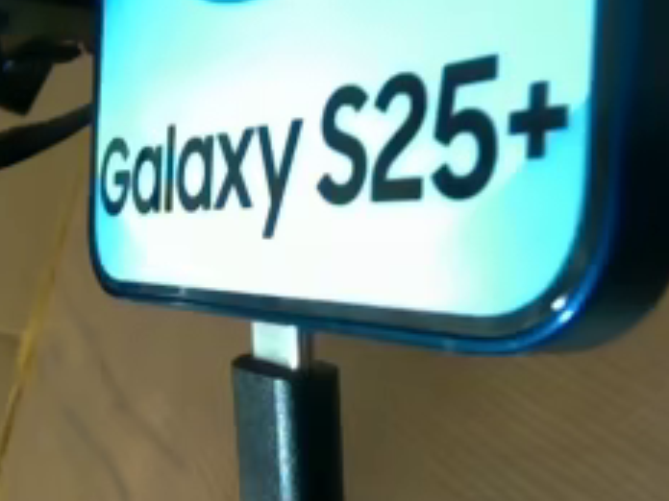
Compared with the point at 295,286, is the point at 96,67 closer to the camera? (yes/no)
no

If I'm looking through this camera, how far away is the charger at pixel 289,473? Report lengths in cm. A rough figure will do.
8

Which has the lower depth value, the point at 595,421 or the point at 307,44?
point at 307,44

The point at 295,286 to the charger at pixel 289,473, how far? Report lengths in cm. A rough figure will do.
2

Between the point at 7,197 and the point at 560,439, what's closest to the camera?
point at 560,439

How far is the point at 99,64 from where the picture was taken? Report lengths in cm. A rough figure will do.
11

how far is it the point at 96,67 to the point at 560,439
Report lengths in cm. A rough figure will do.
18

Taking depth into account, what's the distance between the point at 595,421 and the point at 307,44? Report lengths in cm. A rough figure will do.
19

